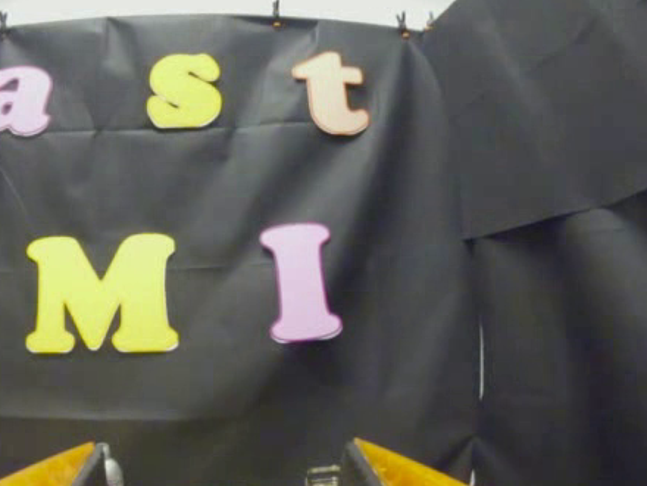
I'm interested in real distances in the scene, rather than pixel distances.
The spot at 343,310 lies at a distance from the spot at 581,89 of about 78.0 cm.
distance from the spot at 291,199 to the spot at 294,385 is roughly 50.4 cm
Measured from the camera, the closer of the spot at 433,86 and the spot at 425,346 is the spot at 425,346.
